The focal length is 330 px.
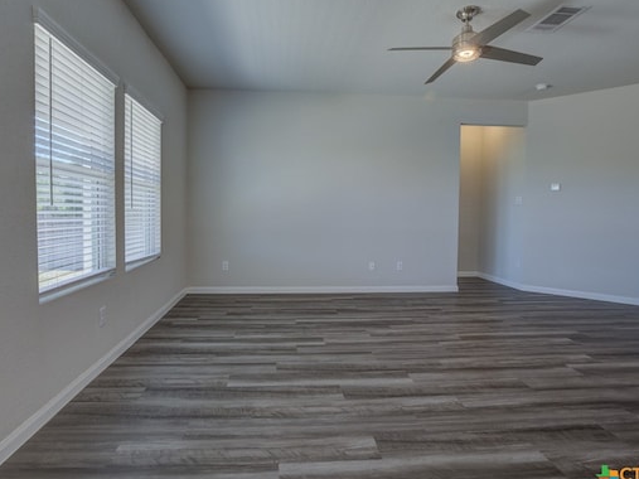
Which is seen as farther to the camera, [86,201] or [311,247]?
[311,247]

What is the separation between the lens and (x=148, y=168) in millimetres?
3198

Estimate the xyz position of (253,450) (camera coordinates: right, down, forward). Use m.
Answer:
(-0.32, 1.02, 1.61)

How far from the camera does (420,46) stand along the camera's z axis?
132 inches

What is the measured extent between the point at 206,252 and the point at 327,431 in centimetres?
340

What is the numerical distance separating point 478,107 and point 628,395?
4.06 m

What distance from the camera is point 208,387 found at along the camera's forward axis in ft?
7.09

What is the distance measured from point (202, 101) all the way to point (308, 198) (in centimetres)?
199

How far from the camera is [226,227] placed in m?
4.64

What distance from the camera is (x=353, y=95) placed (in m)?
4.73

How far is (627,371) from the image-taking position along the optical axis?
2633 millimetres

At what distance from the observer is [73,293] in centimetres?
192

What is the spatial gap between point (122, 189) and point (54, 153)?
0.84 metres

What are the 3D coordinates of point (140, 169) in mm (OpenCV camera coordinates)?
(-1690, -660, 3018)

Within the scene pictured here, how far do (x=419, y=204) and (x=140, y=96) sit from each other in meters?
3.81

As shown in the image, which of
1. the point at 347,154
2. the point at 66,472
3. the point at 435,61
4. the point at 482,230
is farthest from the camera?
the point at 482,230

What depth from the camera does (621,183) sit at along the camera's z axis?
4679 millimetres

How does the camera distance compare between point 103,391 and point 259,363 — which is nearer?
point 103,391

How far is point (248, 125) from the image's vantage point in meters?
4.59

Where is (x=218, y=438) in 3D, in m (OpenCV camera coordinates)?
(-0.52, 1.01, 1.68)

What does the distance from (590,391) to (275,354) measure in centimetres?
216

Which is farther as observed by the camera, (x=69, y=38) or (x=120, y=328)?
(x=120, y=328)

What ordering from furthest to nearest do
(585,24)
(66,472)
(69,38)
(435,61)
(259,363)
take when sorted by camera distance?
(435,61)
(585,24)
(259,363)
(69,38)
(66,472)
